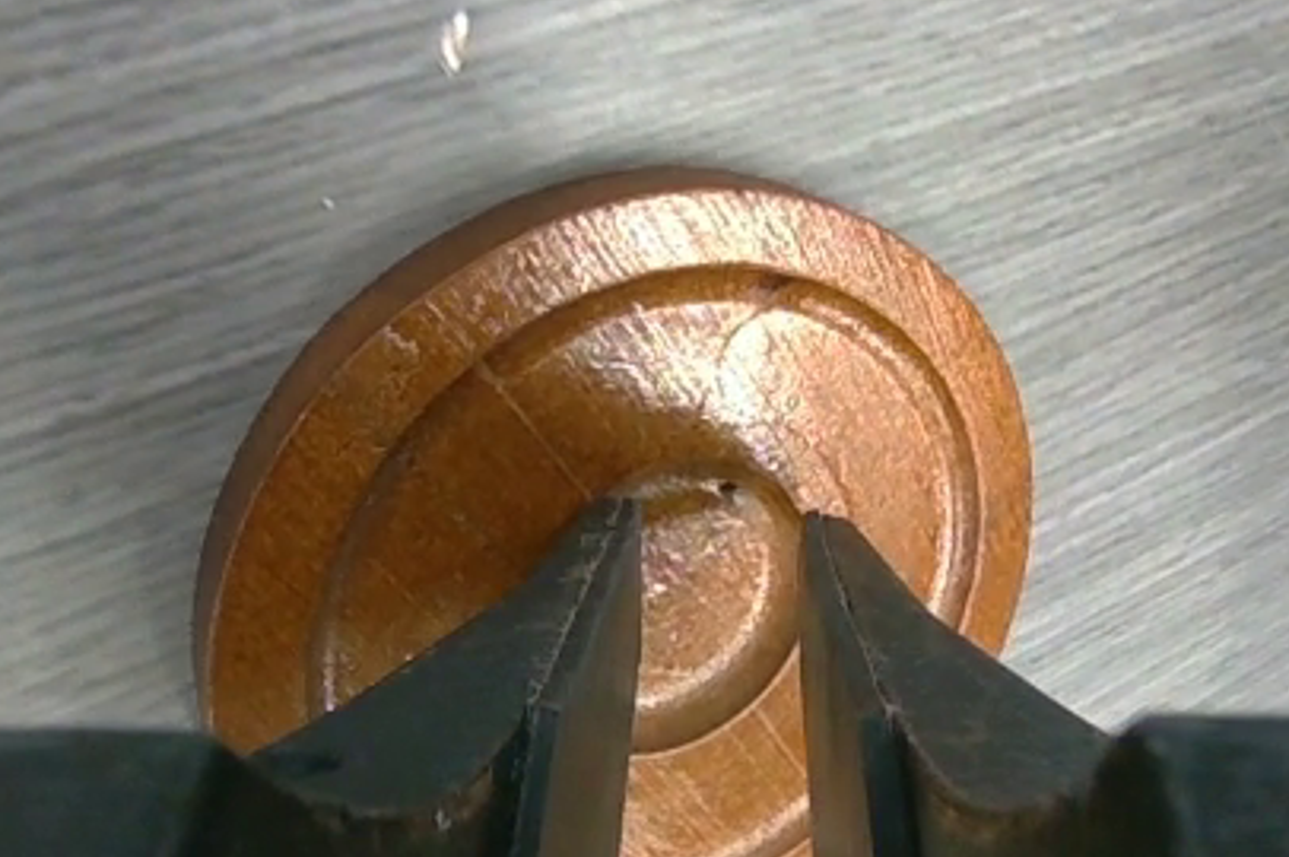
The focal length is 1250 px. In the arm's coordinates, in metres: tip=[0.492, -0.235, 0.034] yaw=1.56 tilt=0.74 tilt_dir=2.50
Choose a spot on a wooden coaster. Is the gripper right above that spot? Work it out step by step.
Wooden coaster: at (712, 347)
Spot straight below the gripper: (712, 526)
Error right in the picture ≈ 0.000 m
Error up in the picture ≈ 0.023 m
Picture right, in the arm's axes = (cos(yaw), sin(yaw)) = (cos(1.56), sin(1.56)) = (0.011, 1.000)
Picture up, in the arm's axes = (-sin(yaw), cos(yaw)) = (-1.000, 0.011)
Move = error right · picture right + error up · picture up = 0.000 · (0.011, 1.000) + 0.023 · (-1.000, 0.011) = (-0.023, 0.000) m
Goal = tip + move = (0.492, -0.235) + (-0.023, 0.000) = (0.469, -0.235) m
Length of the move = √((-0.023)² + 0.000²) = 0.023 m
Lined up (within 0.02 m)? 0.023 ≥ 0.02, so no
